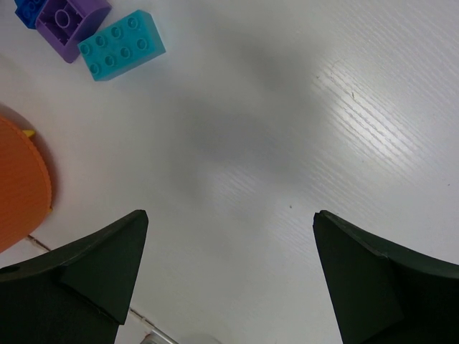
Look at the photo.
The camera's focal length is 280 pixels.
1. Tell me the distance from the viewpoint to the bigger orange disc at (24, 175).
[a] 45.0 cm
[b] 25.5 cm
b
2. tool tip to the small blue brick at (130, 42), distance please
[a] 16.6 cm
[b] 35.7 cm
a
3. Does the bigger orange disc at (24, 175) appear on the left or right relative to the tool tip?
[a] left
[b] right
a
